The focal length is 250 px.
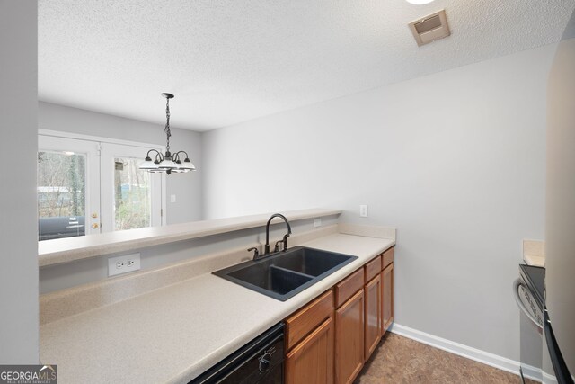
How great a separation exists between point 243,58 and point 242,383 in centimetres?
208

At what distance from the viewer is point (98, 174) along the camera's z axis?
3.33m

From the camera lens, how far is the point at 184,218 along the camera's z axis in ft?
14.3

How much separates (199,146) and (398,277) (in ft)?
12.6

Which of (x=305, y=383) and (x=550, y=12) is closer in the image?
(x=305, y=383)

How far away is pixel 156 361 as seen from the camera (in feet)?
2.38

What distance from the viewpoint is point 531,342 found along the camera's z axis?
65.6 inches

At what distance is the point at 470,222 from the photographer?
2.04 metres

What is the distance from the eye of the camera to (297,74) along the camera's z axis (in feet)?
7.36

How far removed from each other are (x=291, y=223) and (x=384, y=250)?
0.84 m

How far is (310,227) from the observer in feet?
7.78

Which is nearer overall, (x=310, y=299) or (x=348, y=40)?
(x=310, y=299)

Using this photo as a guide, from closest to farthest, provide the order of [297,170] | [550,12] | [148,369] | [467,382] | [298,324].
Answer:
[148,369], [298,324], [550,12], [467,382], [297,170]

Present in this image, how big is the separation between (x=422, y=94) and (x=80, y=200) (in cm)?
417

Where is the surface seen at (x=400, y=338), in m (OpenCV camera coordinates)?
(1.05, 1.36, 2.28)

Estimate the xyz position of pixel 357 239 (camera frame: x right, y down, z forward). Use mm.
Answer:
(685, 469, 2414)

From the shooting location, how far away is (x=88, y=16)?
1.49m

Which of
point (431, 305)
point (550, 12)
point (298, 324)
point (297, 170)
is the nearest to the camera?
point (298, 324)

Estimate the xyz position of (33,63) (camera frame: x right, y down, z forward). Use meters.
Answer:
(-0.48, -0.24, 0.47)

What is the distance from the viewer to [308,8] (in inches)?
55.8

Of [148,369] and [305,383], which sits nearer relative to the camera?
[148,369]

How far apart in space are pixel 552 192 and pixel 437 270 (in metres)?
1.72

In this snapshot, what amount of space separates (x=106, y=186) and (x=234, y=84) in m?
2.42
